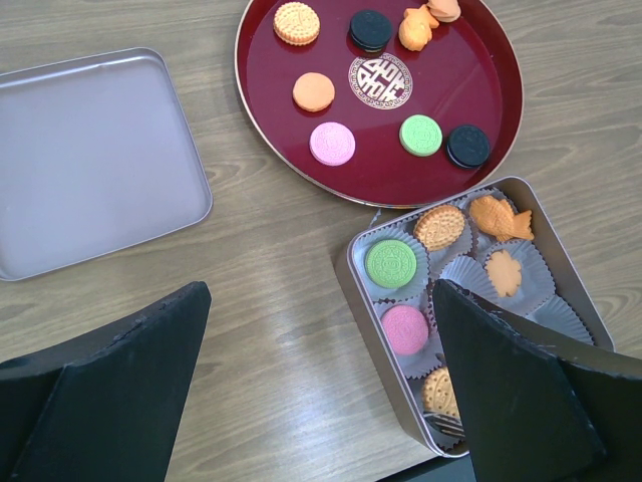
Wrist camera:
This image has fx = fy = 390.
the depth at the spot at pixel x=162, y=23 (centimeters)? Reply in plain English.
The spot at pixel x=162, y=23 sits about 39 centimeters away.
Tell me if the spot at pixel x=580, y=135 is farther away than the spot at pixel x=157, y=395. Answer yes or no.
yes
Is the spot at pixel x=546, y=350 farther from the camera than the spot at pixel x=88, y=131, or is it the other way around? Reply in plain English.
The spot at pixel x=88, y=131 lies farther out.
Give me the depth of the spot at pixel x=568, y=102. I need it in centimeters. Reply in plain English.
The spot at pixel x=568, y=102 sits about 45 centimeters away.
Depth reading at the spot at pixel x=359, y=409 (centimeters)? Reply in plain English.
About 34 centimeters from the camera.
